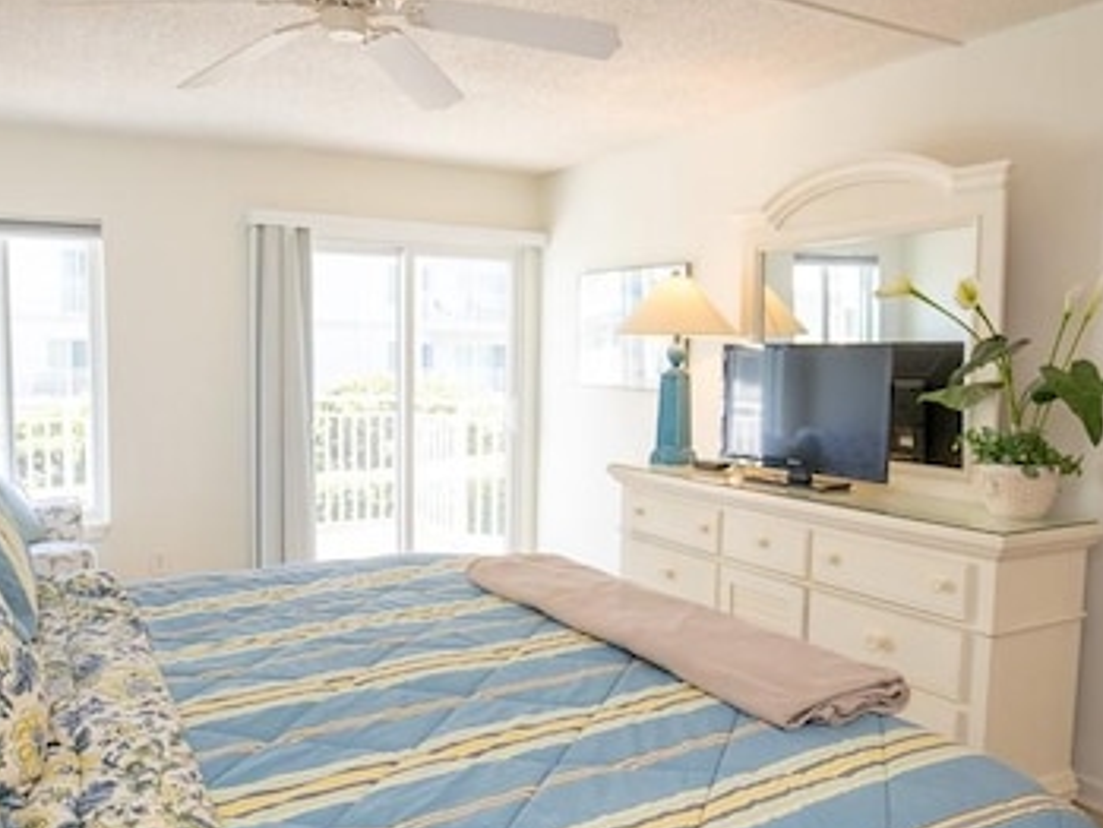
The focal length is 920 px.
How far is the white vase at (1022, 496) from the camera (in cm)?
263.5
